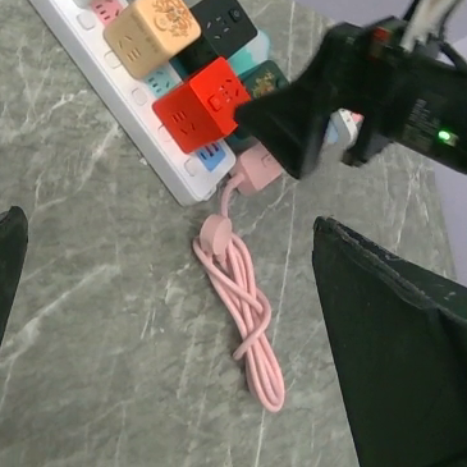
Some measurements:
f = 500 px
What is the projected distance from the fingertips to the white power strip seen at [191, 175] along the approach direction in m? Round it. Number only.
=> 0.22
